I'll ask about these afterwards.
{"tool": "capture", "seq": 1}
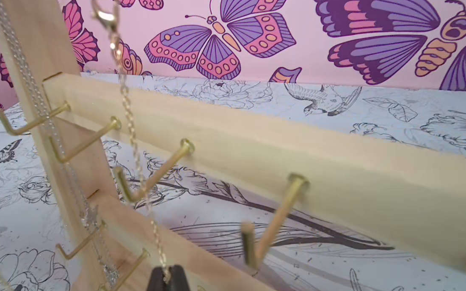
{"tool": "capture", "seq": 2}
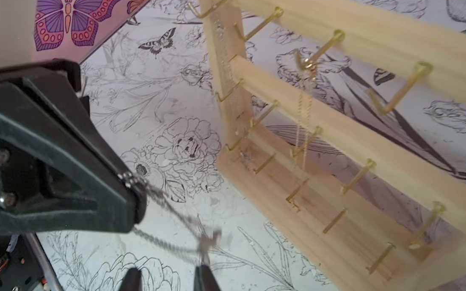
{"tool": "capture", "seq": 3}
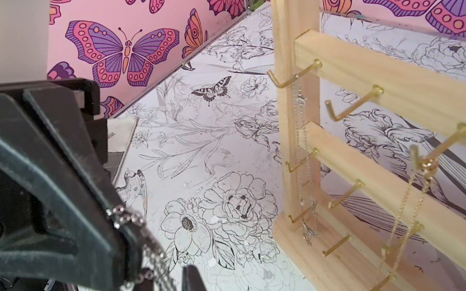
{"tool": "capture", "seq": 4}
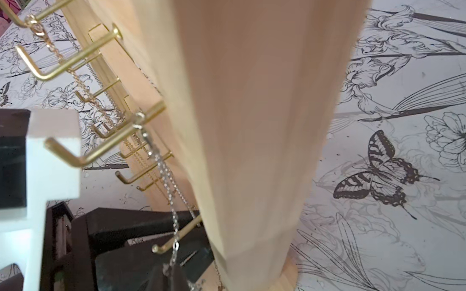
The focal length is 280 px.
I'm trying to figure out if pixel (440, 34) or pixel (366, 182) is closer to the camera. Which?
pixel (366, 182)
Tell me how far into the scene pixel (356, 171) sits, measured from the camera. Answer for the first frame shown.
around 9.2 cm
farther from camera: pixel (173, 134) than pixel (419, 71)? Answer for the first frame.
no
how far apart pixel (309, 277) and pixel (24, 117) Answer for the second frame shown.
around 33.8 cm
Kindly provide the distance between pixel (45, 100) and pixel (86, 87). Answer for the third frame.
around 3.9 cm
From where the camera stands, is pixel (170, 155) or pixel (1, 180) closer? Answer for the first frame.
pixel (170, 155)
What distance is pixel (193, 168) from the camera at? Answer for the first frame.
around 12.1 cm
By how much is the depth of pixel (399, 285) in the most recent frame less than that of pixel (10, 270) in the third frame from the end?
8.7 cm
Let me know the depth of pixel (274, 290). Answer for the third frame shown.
around 37.5 cm
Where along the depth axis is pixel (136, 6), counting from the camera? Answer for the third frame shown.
around 62.9 cm
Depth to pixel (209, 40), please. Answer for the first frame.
around 55.2 cm
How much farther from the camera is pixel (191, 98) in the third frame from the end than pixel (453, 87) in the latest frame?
12.4 cm
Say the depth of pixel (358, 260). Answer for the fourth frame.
around 30.3 cm
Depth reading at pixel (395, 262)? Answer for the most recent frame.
around 30.1 cm
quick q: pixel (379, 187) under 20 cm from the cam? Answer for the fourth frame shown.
no
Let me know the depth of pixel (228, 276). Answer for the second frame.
around 36.4 cm
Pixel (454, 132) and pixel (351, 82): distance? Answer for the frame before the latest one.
around 5.3 cm
